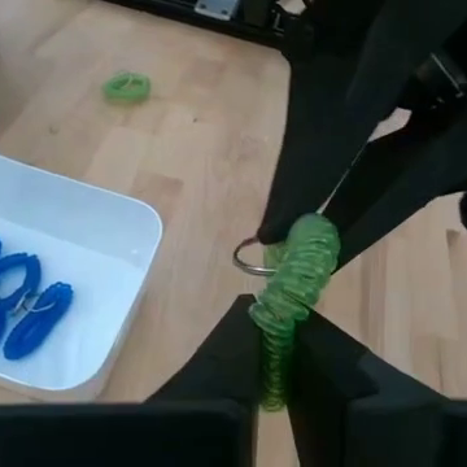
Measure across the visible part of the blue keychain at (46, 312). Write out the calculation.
True size ≈ 6.5 cm
Endpoints: (9, 358), (69, 285)
Size in pixels = √((69 − 9)² + (358 − 285)²) = 94 px
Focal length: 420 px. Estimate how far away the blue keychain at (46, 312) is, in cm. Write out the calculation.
Distance from the camera = focal length × true size / size in pixels = 420 × 6.5 / 94 = 29.0 cm
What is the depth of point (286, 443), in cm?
29.4
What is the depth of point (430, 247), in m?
0.423
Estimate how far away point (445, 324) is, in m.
0.375
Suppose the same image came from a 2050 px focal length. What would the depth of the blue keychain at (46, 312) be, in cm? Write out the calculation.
Distance from the camera = focal length × true size / size in pixels = 2050 × 6.5 / 94 = 141.8 cm
